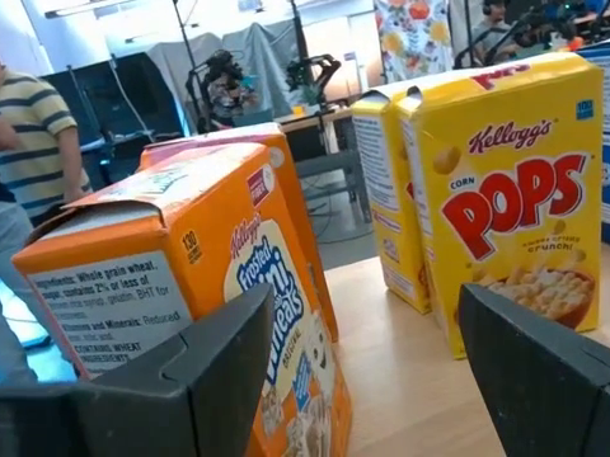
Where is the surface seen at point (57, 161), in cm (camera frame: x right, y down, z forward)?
(-115.5, -31.3, 200.5)

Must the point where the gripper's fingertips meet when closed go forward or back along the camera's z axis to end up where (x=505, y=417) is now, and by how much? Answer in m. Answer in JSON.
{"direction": "back", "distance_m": 0.028}

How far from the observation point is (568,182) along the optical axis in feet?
0.534

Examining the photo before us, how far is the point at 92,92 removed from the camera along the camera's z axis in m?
3.163

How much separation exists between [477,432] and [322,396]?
64 millimetres

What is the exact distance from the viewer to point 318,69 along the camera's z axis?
12.864 ft

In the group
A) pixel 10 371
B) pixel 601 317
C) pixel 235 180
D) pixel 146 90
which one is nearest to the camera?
pixel 235 180

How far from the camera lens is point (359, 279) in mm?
291

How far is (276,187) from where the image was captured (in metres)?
0.145

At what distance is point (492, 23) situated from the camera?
10.973 ft

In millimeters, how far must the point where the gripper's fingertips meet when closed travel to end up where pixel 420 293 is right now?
131

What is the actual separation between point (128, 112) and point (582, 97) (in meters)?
3.493

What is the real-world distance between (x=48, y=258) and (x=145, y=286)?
0.88 inches

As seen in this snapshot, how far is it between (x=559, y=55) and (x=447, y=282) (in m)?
0.104

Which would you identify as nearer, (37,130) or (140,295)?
(140,295)

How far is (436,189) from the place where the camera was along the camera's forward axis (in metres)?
0.166

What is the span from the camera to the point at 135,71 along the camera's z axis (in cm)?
320.3

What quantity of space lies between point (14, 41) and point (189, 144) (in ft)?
18.262

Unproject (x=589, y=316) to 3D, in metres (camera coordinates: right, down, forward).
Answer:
(0.135, 0.042, 0.185)

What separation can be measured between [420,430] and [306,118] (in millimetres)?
2788

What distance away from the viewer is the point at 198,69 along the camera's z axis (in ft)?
10.450

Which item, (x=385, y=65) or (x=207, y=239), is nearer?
(x=207, y=239)

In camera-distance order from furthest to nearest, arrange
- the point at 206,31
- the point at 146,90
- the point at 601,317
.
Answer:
the point at 206,31
the point at 146,90
the point at 601,317

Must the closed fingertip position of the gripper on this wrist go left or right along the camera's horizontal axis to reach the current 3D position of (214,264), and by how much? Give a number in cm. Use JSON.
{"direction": "left", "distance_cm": 4.0}

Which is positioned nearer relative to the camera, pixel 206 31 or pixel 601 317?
pixel 601 317

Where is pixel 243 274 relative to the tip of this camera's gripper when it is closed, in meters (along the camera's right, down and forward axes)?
(-0.035, -0.007, 0.006)

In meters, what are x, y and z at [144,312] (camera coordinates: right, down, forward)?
(-0.037, 0.019, 0.097)
